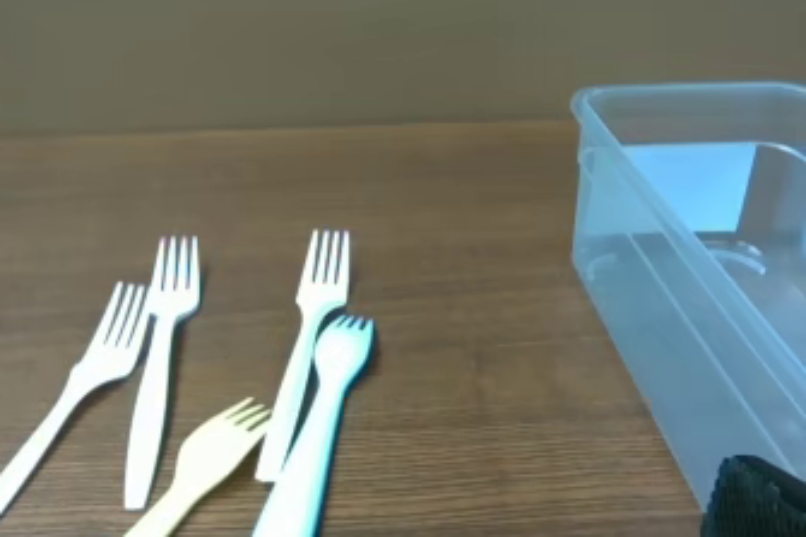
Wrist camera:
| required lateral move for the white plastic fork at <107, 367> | left |
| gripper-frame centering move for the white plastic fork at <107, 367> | 0.12 m to the left; 0.16 m down |
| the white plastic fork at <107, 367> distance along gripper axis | 0.23 m |
